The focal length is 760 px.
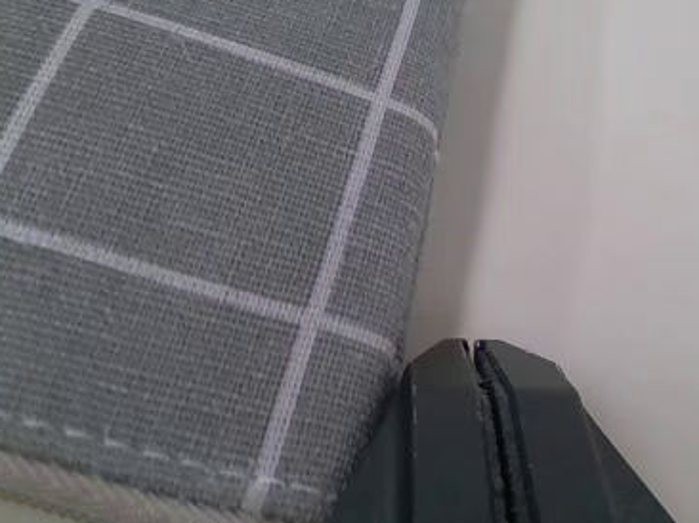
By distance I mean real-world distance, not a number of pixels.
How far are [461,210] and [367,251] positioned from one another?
0.112 feet

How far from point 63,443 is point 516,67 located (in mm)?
104

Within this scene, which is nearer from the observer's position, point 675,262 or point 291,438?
point 291,438

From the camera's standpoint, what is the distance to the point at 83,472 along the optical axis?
7.3 cm

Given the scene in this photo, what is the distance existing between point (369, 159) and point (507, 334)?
0.032m

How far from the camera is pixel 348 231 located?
0.297 ft

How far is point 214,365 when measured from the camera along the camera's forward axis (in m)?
0.078

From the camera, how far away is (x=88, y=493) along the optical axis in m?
0.074

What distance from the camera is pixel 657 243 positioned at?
11.7cm

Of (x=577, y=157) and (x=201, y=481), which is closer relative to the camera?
(x=201, y=481)

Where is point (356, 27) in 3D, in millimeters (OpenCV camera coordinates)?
(1, -33, 111)

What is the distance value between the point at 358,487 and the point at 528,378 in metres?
0.023

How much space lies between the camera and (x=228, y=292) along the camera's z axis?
0.272 feet

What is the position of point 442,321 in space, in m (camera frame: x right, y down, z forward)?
(0.013, 0.009, 0.107)

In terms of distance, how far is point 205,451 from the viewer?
0.074 metres

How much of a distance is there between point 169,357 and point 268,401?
1.1 cm

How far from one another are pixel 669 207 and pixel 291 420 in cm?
7.8

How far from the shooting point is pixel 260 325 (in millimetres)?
81

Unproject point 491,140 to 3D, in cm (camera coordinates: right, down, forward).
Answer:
(2.4, -2.0, 12.9)

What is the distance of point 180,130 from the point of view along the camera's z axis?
0.311ft
